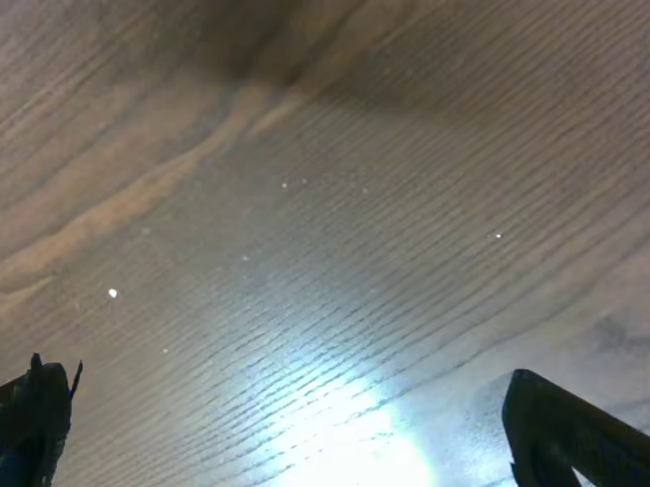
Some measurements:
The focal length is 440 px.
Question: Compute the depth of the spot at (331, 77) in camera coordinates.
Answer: around 0.226 meters

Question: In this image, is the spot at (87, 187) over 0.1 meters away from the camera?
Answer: yes

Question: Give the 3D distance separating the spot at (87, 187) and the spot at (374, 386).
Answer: around 0.194 meters

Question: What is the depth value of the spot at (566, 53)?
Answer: around 0.224 meters

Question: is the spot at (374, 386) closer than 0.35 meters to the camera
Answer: yes

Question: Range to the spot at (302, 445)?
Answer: around 0.252 meters

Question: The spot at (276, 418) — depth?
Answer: around 0.250 meters

